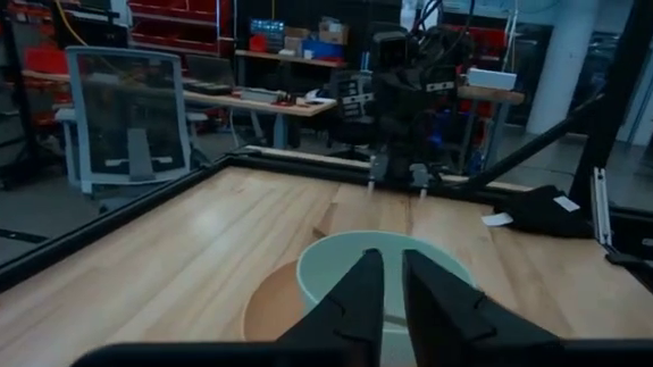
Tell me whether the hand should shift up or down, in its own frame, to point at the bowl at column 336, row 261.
Down.

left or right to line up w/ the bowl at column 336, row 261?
left

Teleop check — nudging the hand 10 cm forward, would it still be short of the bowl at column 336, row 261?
Yes.

